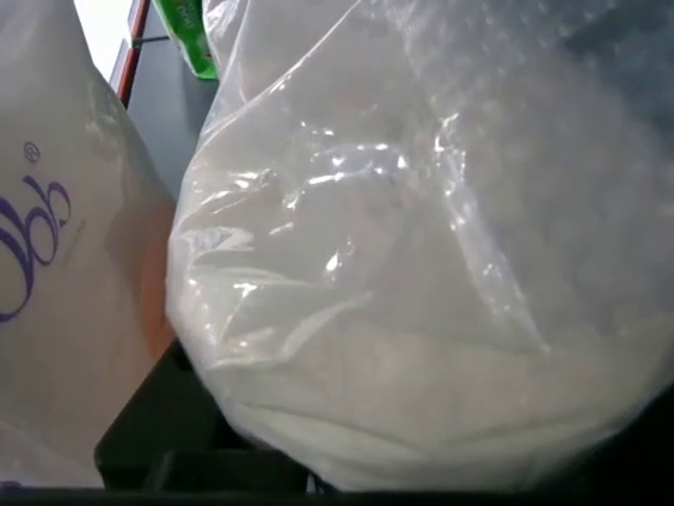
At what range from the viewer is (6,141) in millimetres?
139

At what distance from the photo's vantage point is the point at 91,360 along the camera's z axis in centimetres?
16.4

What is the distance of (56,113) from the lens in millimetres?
159

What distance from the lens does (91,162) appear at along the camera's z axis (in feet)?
0.57

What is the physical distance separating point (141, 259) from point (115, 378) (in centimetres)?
4.9

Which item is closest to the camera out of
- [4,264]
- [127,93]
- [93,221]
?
[4,264]

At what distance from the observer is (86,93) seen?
17.5 centimetres

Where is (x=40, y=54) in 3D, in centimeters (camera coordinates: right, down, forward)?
(-9.6, -6.5, 15.6)

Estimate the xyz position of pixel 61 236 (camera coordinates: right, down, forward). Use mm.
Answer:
(-90, -5, 157)

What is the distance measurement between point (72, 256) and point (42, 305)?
0.80 inches

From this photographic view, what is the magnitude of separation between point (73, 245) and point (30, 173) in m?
0.03

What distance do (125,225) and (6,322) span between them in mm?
63

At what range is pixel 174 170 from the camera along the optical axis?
32.4 centimetres

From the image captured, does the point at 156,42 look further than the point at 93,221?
Yes

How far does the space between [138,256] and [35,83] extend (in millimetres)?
72

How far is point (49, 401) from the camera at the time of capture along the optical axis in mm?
148

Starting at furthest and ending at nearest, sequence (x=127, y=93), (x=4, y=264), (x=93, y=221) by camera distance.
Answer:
(x=127, y=93)
(x=93, y=221)
(x=4, y=264)

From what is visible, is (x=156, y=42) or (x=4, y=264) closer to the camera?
(x=4, y=264)

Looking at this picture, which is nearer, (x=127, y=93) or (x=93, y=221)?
(x=93, y=221)

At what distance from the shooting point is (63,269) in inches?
6.18

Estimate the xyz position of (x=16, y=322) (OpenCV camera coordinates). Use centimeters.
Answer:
(-9.2, 2.0, 13.9)

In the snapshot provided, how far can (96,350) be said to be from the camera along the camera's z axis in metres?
0.17

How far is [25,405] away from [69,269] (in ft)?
0.14
